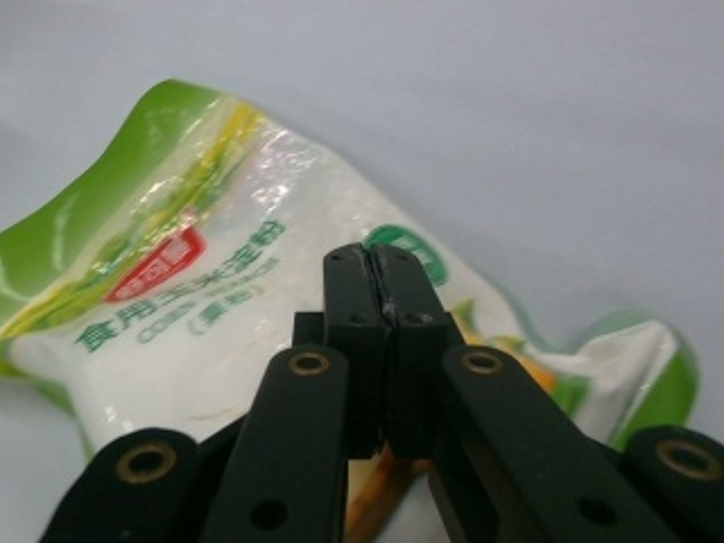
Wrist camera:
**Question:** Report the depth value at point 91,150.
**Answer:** Its depth is about 213mm.

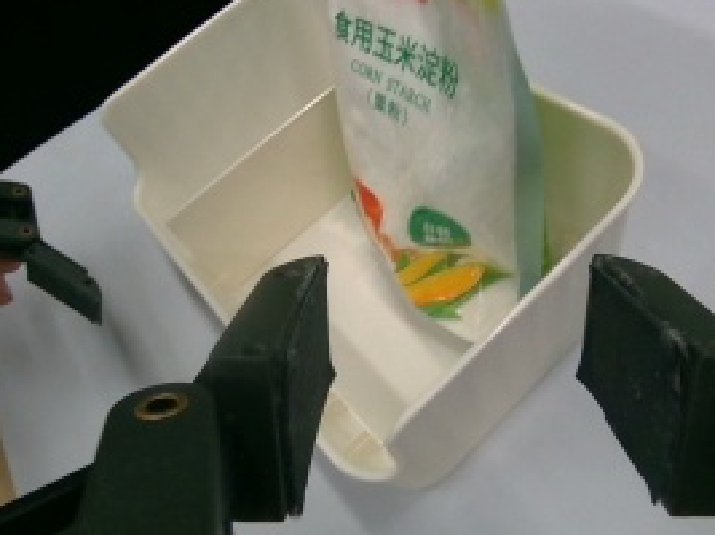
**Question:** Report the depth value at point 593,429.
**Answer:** Its depth is about 221mm.

